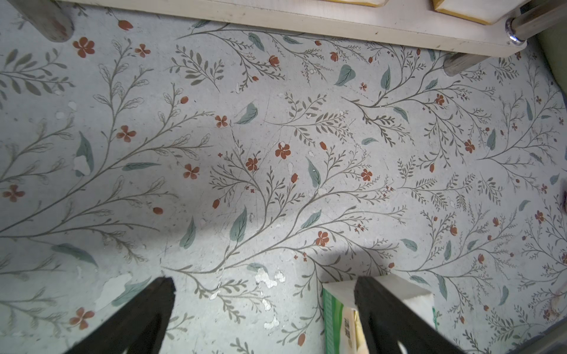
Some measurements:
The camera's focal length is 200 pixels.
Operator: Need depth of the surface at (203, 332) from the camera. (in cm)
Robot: About 17.0 cm
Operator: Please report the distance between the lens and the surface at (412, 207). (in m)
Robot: About 0.236 m
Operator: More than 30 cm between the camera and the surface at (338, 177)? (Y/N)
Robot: N
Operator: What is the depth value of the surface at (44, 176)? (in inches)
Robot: About 6.1 in
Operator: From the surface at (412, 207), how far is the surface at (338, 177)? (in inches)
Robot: About 4.1 in
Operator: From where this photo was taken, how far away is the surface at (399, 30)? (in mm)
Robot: About 172 mm
